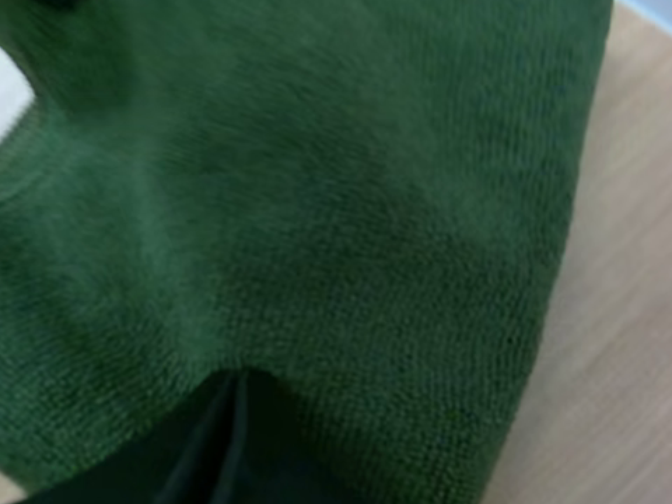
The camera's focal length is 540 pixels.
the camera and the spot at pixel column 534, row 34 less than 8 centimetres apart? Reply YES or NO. NO
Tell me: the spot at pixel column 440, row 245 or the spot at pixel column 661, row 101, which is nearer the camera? The spot at pixel column 440, row 245, I think.
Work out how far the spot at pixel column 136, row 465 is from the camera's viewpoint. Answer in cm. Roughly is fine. Around 7 centimetres.
